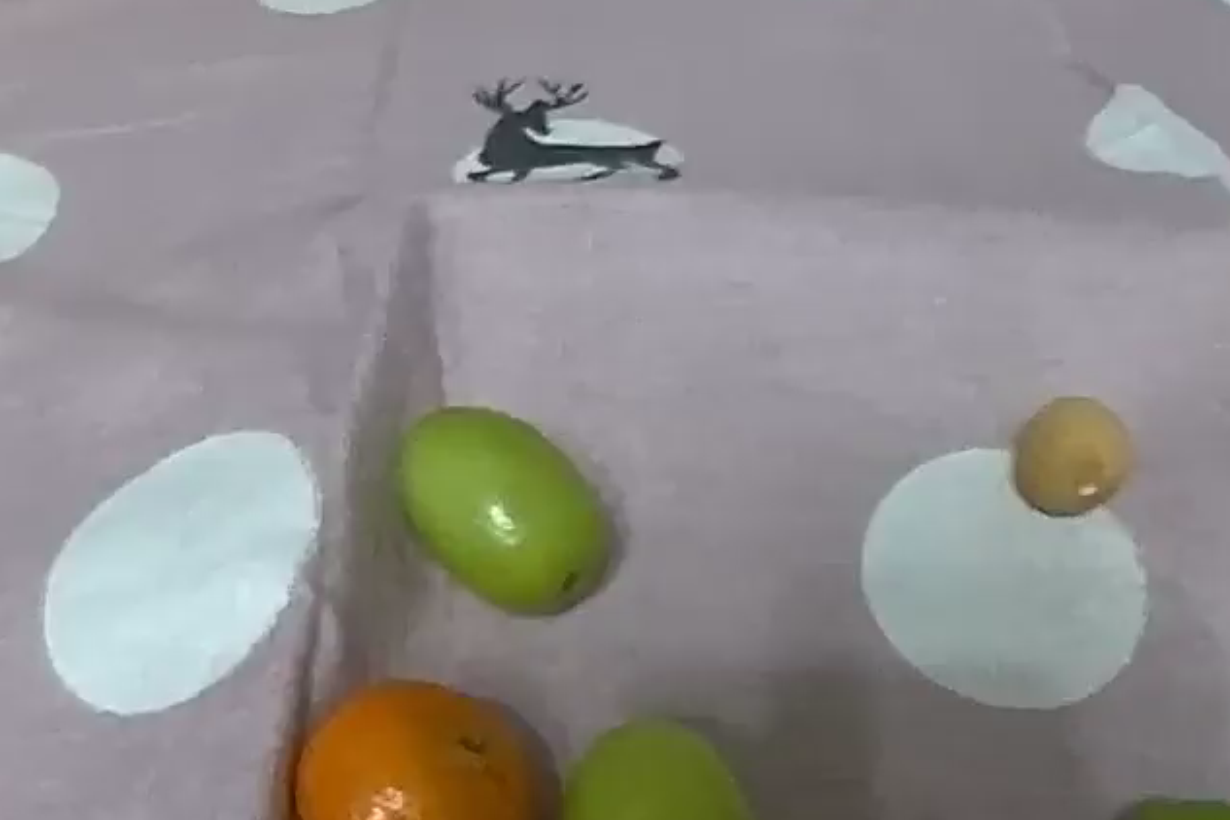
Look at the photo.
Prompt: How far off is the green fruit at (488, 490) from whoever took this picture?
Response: 24.4 cm

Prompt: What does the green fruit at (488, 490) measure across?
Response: 3.4 cm

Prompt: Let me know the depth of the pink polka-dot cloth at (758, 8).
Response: 43.0 cm

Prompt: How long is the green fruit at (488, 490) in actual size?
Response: 5.2 cm

